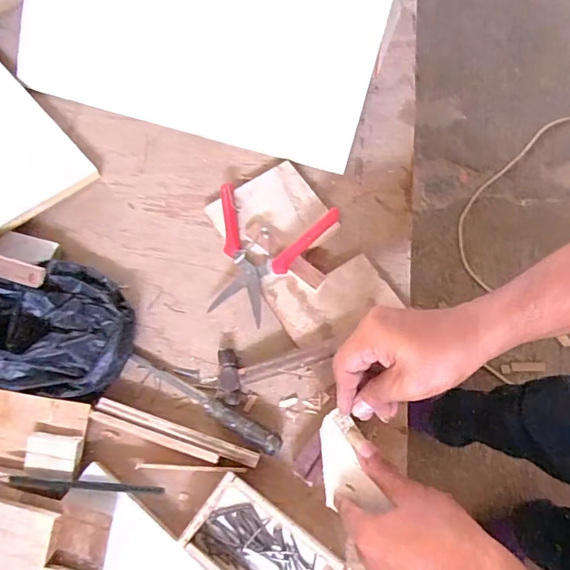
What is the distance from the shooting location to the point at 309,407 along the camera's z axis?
52.9 cm

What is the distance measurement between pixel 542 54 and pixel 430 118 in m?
0.457

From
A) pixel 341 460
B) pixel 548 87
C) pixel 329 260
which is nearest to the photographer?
pixel 341 460

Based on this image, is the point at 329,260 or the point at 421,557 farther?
the point at 329,260

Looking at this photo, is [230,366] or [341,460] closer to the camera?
[341,460]

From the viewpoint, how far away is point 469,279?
1.258 m

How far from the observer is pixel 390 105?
664mm

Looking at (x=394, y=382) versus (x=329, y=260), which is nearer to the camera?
(x=394, y=382)

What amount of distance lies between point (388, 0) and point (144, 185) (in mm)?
379

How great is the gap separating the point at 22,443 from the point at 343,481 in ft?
1.103

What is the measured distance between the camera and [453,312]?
1.292 ft

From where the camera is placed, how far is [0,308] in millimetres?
537

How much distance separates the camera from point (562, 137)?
1.401 meters

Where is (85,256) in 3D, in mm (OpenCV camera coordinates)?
(-248, -36, 603)

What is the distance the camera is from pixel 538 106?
4.672 feet

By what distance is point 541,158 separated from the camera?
138.3 centimetres

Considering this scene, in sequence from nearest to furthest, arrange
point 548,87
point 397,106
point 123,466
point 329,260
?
point 123,466 < point 329,260 < point 397,106 < point 548,87

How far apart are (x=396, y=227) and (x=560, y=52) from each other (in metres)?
1.302

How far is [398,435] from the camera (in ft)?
1.718

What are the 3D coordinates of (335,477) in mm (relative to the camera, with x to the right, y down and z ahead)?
(48, 181, 457)

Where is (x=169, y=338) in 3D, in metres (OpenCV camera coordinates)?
(-0.133, 0.062, 0.563)

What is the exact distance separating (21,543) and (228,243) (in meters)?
0.364

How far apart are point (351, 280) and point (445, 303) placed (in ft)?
2.516
